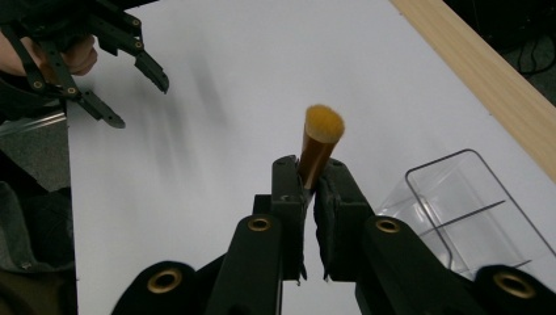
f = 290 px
In this photo, does the orange bristle tuft at [324, 122] lie less than 3 centimeters from the point the shot was taken from?
1) Yes
2) No
2) No
The orange bristle tuft at [324, 122] and the surface at [60, 229]: distance?
1) 81 centimeters
2) 45 centimeters
2) 45 centimeters
Is it the surface at [164, 162] or the surface at [34, 137] that's closer to the camera?
1) the surface at [34, 137]
2) the surface at [164, 162]
2) the surface at [164, 162]
the camera and the surface at [492, 50] less than 72 centimeters apart?
1) No
2) Yes
2) Yes
Depth comparison between the surface at [60, 229] and the surface at [108, 28]: which is farther?
1) the surface at [60, 229]
2) the surface at [108, 28]
1) the surface at [60, 229]
Which of the surface at [462, 108] and the surface at [215, 256] is the camera farther from?
1) the surface at [462, 108]
2) the surface at [215, 256]
1) the surface at [462, 108]
